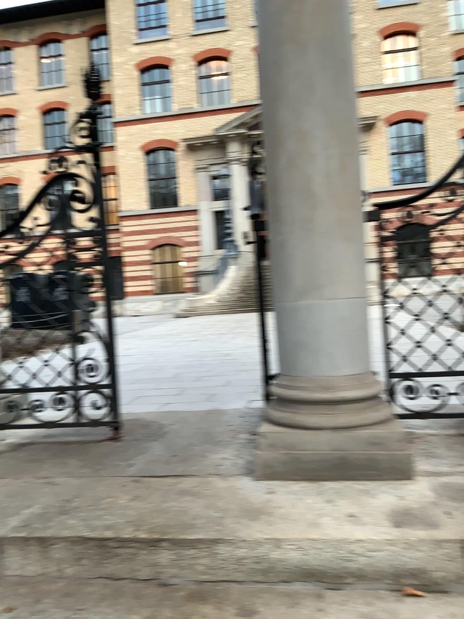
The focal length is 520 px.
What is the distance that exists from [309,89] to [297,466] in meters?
1.42

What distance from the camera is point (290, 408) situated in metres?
1.98

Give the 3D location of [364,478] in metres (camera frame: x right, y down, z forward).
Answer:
(0.48, 0.63, 1.83)

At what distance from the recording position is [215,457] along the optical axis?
2.23 meters

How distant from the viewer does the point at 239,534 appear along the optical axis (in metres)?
1.51

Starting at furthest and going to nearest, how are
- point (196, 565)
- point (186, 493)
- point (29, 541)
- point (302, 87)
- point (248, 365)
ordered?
point (248, 365)
point (302, 87)
point (186, 493)
point (29, 541)
point (196, 565)

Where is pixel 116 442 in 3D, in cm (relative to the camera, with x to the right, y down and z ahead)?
(-57, 70, 257)

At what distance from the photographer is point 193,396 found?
148 inches

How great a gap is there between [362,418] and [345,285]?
19.8 inches

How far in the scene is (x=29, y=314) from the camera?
9.22 feet

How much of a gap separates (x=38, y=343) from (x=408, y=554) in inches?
83.0

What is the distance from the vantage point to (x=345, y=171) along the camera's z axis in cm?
199

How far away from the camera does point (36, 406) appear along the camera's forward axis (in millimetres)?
2789

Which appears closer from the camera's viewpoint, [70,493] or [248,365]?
[70,493]

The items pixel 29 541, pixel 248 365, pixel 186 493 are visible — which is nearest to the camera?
pixel 29 541

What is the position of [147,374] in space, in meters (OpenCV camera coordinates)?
(-0.74, 0.64, 4.58)

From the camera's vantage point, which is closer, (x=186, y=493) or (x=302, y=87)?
(x=186, y=493)

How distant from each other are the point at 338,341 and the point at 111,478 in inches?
40.9

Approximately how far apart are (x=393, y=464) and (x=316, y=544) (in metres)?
0.54

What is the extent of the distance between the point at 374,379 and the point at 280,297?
0.48 meters

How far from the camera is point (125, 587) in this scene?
149 centimetres

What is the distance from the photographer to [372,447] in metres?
1.87

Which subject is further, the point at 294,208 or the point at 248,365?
the point at 248,365
